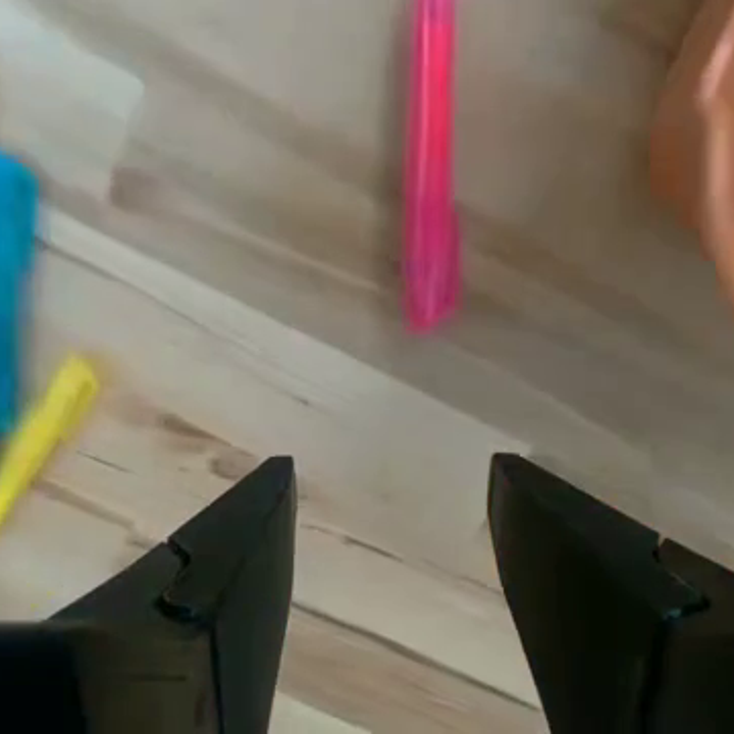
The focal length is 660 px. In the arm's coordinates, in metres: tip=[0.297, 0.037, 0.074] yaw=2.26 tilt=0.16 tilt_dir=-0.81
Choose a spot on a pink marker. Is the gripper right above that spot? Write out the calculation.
Pink marker: at (431, 266)
Going straight down, the gripper lands at: (421, 328)
Offset right in the picture ≈ 0.002 m
Offset up in the picture ≈ 0.018 m
Picture right, in the arm's axes = (cos(yaw), sin(yaw)) = (cos(2.26), sin(2.26)) = (-0.636, 0.772)
Picture up, in the arm's axes = (-sin(yaw), cos(yaw)) = (-0.772, -0.636)
Move = offset right · picture right + offset up · picture up = 0.002 · (-0.636, 0.772) + 0.018 · (-0.772, -0.636) = (-0.015, -0.010) m
Goal = tip + move = (0.297, 0.037) + (-0.015, -0.010) = (0.282, 0.027) m
Distance to move = √((-0.015)² + (-0.010)²) = 0.018 m
Lined up (within 0.02 m)? 0.018 < 0.02, so yes
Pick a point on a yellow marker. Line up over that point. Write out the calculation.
Yellow marker: at (49, 421)
Going straight down, the gripper lands at: (421, 328)
Offset right in the picture ≈ -0.113 m
Offset up in the picture ≈ -0.033 m
Picture right, in the arm's axes = (cos(yaw), sin(yaw)) = (cos(2.26), sin(2.26)) = (-0.636, 0.772)
Picture up, in the arm's axes = (-sin(yaw), cos(yaw)) = (-0.772, -0.636)
Move = offset right · picture right + offset up · picture up = -0.113 · (-0.636, 0.772) + (-0.033) · (-0.772, -0.636) = (0.097, -0.066) m
Goal = tip + move = (0.297, 0.037) + (0.097, -0.066) = (0.394, -0.029) m
Distance to move = √(0.097² + (-0.066)²) = 0.117 m
Lined up before moving (within 0.02 m)? 0.117 ≥ 0.02, so no
